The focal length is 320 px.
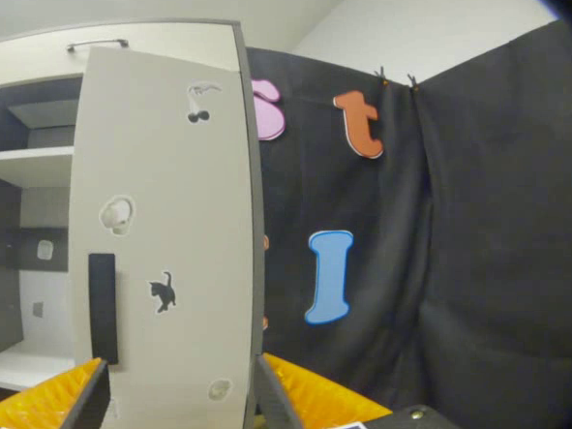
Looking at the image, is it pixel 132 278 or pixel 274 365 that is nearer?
pixel 274 365

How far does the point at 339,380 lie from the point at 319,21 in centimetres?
256.4

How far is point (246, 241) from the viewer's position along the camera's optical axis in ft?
1.45

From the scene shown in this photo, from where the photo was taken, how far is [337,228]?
0.96 metres

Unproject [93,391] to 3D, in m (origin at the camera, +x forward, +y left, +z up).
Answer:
(0.089, 0.072, -0.085)

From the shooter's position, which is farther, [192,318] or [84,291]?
[192,318]

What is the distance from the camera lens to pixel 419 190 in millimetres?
1127

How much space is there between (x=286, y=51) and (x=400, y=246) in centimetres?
224.9

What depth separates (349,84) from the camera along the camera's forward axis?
1084 mm

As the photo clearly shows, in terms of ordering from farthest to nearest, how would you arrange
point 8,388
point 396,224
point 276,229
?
1. point 396,224
2. point 276,229
3. point 8,388

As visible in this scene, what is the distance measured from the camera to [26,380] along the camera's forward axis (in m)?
0.31

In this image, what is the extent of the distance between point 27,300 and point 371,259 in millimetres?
1037

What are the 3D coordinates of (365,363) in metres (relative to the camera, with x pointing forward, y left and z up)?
(0.979, -0.329, -0.576)

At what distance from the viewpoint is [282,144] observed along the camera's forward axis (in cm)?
89.7

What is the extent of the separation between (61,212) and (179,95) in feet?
1.57

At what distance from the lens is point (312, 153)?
3.085 feet

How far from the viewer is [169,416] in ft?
1.12
